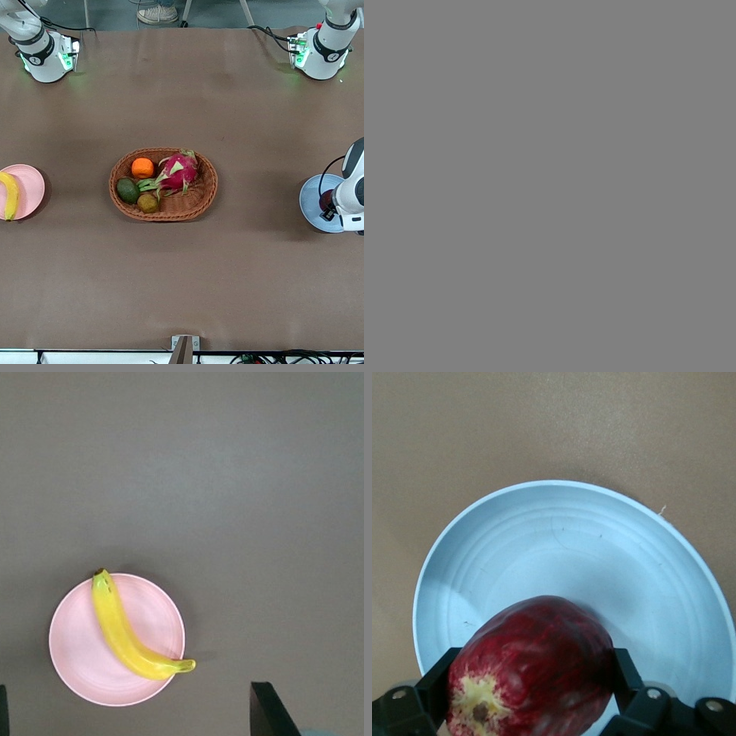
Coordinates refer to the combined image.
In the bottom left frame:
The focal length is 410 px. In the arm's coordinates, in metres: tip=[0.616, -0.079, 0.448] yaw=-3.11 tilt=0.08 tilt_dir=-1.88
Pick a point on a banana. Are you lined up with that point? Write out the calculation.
Banana: at (129, 642)
Spot straight below the gripper: (138, 569)
Gap right in the picture ≈ -0.013 m
Gap up in the picture ≈ -0.099 m
Picture right, in the arm's axes = (cos(yaw), sin(yaw)) = (cos(-3.11), sin(-3.11)) = (-1.000, -0.032)
Picture up, in the arm's axes = (-sin(yaw), cos(yaw)) = (0.032, -1.000)
Move = gap right · picture right + gap up · picture up = -0.013 · (-1.000, -0.032) + (-0.099) · (0.032, -1.000) = (0.010, 0.099) m
New position = tip + move = (0.616, -0.079) + (0.010, 0.099) = (0.626, 0.020) m
Distance to move = √(0.010² + 0.099²) = 0.100 m
Lined up (within 0.02 m)? 0.100 ≥ 0.02, so no
